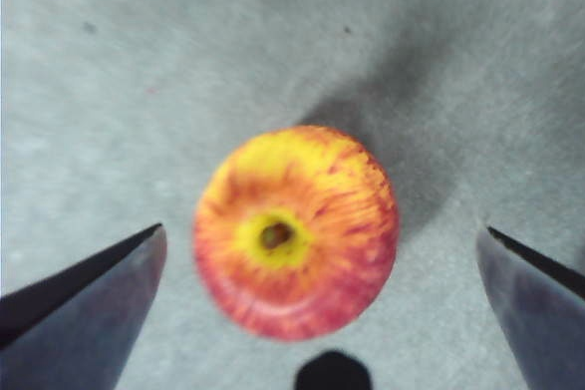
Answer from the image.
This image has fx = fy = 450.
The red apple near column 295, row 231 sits 13 mm from the gripper's fingertips.
